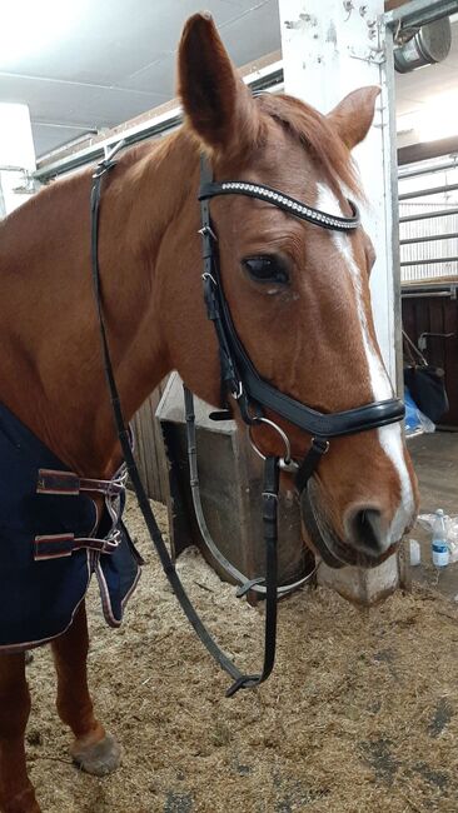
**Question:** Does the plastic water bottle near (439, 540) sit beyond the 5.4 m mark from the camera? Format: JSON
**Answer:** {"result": false}

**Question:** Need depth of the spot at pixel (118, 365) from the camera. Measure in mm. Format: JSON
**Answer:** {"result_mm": 1609}

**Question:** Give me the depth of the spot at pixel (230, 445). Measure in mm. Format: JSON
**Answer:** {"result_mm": 2671}

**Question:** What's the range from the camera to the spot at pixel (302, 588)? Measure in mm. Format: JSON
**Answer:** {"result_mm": 2767}

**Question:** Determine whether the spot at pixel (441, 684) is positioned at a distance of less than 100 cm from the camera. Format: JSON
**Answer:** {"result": false}

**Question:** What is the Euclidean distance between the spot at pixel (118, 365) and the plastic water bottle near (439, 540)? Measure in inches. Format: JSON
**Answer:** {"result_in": 71.2}

